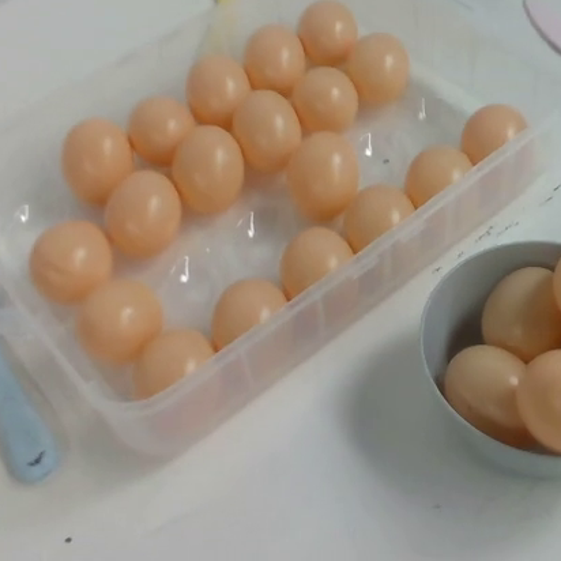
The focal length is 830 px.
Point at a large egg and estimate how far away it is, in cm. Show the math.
Pixel: (97, 159)
Endpoints: (70, 185), (120, 130)
Size in pixels = √((120 − 70)² + (185 − 130)²) = 74 px
Physical size ≈ 4.5 cm
Depth = focal length × physical size ÷ size in pixels = 830 × 4.5 ÷ 74 = 50.5 cm
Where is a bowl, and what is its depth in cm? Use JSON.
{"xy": [454, 308], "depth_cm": 42.5}
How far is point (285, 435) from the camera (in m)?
0.43
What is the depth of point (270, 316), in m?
0.40
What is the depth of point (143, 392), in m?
0.40
